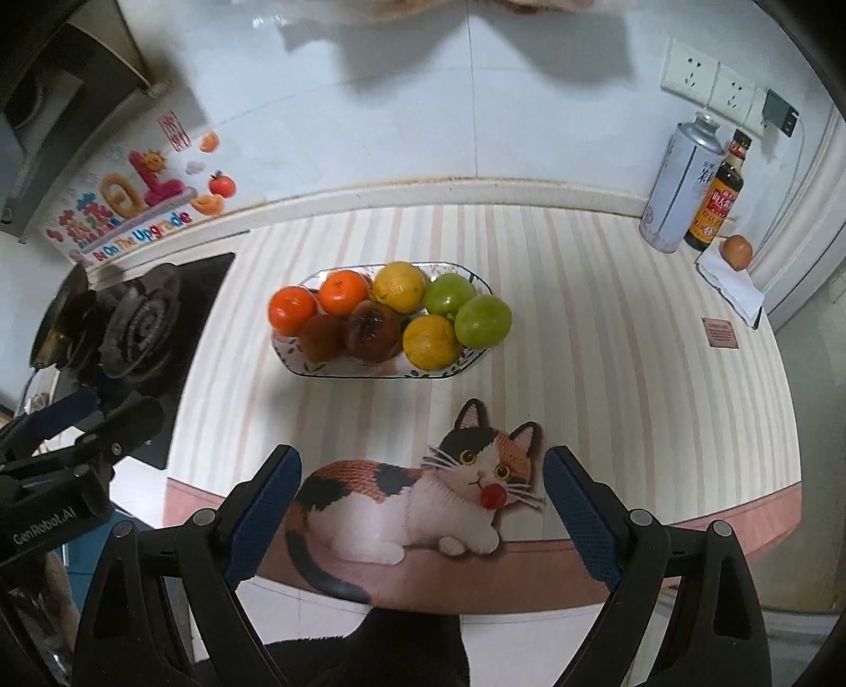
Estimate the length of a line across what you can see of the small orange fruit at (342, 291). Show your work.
Real size: about 6.1 cm
Endpoints: (323, 309), (361, 274)
Size in pixels = sqrt((361 - 323)^2 + (309 - 274)^2) = 52 px
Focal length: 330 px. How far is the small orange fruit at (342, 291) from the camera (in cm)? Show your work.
Distance = focal length * real size / size in pixels = 330 * 6.1 / 52 = 38.7 cm
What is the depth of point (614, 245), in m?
0.42
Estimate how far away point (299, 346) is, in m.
0.40
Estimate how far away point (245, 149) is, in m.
0.39
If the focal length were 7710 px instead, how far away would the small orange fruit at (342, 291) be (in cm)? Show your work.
Distance = focal length * real size / size in pixels = 7710 * 6.1 / 52 = 904.4 cm
